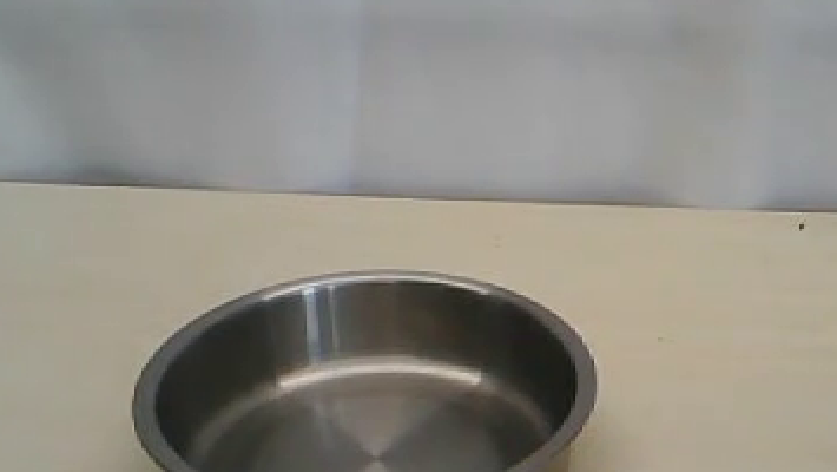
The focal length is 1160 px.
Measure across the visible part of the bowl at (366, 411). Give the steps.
Physical span ~ 16.3 cm
Opposite edges: (135, 428), (581, 428)
Span in the image = 581 - 135 = 446 px
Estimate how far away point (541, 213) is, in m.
0.706
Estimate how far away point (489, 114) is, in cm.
69.8
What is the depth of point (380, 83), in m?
0.690
